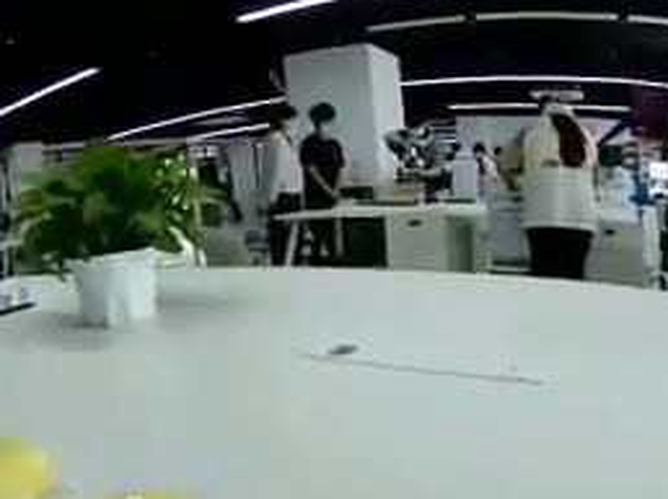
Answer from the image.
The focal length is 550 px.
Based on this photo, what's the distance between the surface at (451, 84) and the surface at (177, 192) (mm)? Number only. 5986
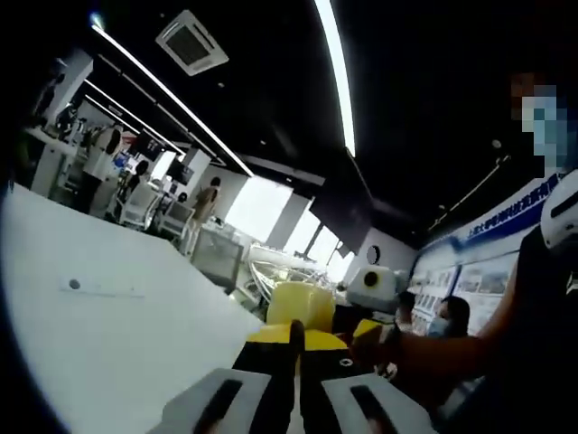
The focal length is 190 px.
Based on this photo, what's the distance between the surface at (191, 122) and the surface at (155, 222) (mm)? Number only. 2890
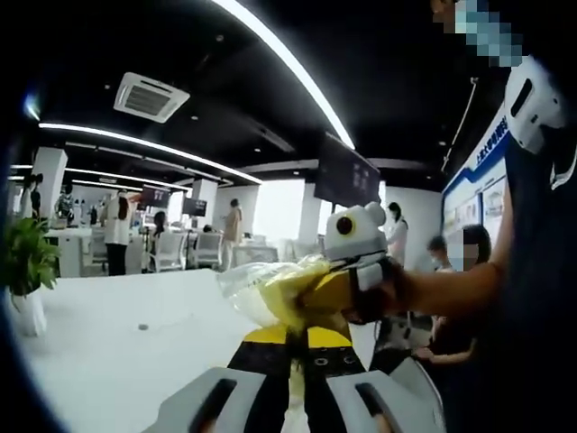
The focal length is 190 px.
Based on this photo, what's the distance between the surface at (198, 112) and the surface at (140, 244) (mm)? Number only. 2251
